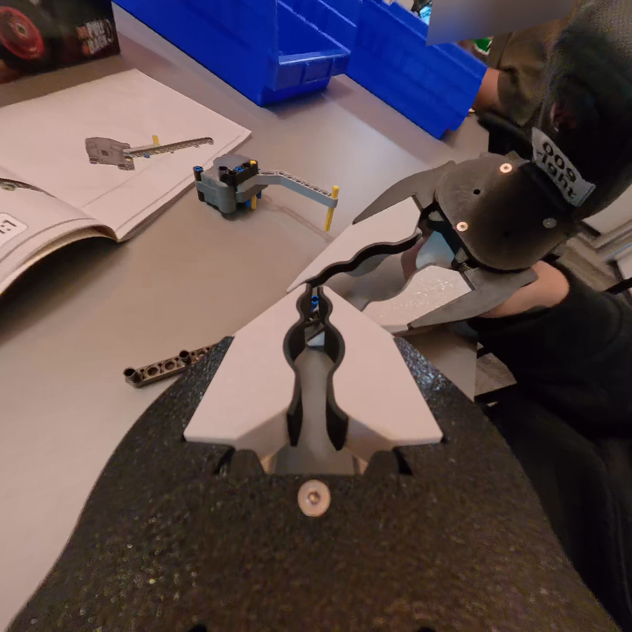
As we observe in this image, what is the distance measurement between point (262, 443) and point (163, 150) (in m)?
0.26

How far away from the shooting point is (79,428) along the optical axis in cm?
12.1

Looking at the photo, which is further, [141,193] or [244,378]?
[141,193]

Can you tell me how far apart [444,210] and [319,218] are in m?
0.13

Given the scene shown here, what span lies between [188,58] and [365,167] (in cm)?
25.2

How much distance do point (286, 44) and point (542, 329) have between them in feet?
1.78

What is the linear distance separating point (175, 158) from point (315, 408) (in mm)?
235

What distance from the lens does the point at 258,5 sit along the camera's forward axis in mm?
253

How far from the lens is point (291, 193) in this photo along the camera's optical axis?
0.860ft

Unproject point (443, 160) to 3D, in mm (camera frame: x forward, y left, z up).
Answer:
(465, -223, 273)

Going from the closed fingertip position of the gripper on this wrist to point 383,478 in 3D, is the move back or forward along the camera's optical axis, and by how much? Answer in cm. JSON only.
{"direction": "back", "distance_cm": 10.0}

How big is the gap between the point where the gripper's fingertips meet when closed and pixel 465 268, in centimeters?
8.9

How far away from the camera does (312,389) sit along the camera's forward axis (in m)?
0.17

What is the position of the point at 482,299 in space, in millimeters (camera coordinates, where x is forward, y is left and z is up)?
(148, -93, 9)

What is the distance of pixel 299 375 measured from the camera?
0.562 feet

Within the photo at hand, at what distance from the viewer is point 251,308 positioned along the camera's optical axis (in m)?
0.18

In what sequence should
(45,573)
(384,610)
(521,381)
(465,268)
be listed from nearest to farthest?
(384,610) < (45,573) < (465,268) < (521,381)

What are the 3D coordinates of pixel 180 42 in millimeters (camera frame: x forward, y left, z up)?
(320, 164, 330)

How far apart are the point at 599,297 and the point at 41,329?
35.4 centimetres

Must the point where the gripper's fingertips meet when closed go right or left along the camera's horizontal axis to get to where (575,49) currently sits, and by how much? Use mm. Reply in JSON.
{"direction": "right", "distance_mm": 78}

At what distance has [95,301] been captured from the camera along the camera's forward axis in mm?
150

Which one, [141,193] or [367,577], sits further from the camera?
[141,193]

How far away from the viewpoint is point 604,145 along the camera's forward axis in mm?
93

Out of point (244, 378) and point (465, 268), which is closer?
point (244, 378)

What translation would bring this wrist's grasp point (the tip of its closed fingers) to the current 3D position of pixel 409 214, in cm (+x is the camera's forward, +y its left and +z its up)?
(1.3, -5.9, 4.9)

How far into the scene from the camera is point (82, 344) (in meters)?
0.14

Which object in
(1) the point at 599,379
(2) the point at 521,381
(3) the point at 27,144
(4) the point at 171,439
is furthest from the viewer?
(2) the point at 521,381
